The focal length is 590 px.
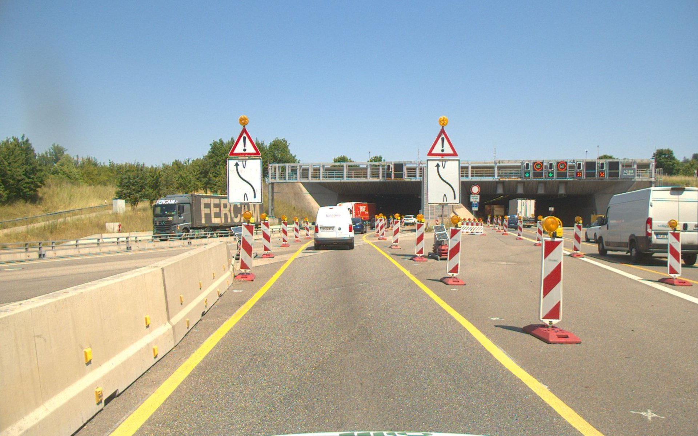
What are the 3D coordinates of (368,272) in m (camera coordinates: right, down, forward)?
(0.39, 1.52, 16.16)

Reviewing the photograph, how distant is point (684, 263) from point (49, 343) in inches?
582

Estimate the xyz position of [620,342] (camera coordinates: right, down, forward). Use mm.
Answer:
(3380, 1553, 7459)

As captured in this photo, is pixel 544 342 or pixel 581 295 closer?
pixel 544 342

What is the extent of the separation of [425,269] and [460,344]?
400 inches

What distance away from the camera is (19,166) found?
68631mm

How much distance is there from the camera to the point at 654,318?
928 centimetres

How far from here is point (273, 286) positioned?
42.2 feet

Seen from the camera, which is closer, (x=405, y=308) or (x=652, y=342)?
(x=652, y=342)

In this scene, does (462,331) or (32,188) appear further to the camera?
(32,188)

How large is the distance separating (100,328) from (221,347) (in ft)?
7.54

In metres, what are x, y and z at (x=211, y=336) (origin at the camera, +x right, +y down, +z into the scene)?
(-1.85, 1.49, 7.56)

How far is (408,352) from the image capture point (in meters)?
6.73

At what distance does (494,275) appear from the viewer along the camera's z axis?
15.8 m

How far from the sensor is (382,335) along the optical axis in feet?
25.3

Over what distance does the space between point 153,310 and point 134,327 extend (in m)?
0.66

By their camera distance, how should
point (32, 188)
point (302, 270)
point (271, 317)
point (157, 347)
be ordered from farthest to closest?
point (32, 188), point (302, 270), point (271, 317), point (157, 347)

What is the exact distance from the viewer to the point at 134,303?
5601 millimetres

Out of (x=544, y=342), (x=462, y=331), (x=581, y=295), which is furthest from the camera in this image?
(x=581, y=295)

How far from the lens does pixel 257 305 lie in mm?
10222

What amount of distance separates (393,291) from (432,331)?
4367 mm

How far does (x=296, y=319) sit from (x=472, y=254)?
15855mm

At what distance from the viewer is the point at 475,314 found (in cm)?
956
